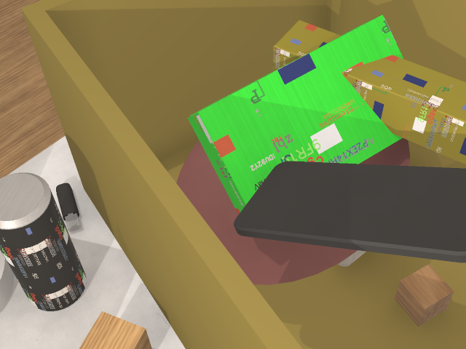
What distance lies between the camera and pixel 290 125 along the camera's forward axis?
48.7 centimetres

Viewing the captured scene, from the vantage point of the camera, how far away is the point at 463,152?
0.482 m

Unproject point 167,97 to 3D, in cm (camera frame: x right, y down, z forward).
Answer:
(-6.2, -7.3, 62.4)

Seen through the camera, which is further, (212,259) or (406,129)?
(406,129)

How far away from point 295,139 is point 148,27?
16.7 centimetres

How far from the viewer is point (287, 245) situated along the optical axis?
53.7 centimetres

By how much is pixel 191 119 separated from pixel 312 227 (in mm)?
141

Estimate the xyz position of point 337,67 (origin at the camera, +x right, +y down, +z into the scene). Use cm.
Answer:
(7.9, -8.0, 49.8)

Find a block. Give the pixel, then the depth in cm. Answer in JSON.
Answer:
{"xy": [423, 294], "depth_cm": 53.6}

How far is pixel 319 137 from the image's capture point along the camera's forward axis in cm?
49.3

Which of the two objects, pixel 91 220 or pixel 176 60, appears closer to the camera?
pixel 176 60

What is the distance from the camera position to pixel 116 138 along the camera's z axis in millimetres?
406

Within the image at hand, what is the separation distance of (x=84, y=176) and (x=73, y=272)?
10.2 cm

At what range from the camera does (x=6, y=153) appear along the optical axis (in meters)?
1.700

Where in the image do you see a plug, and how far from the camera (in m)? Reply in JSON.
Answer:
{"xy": [68, 206], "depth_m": 0.635}

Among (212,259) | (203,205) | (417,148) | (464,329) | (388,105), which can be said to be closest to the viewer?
(212,259)

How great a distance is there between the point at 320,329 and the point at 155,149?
243mm

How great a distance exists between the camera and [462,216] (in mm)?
373

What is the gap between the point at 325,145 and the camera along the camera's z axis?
0.495 metres
